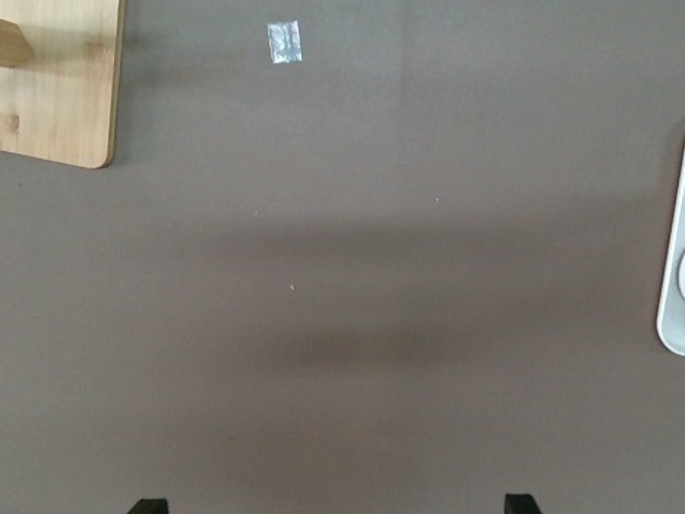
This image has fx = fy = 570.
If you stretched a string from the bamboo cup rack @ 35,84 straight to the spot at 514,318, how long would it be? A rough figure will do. 442 mm.
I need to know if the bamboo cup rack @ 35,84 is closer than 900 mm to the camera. Yes.
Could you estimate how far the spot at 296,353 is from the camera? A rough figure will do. 520 mm.
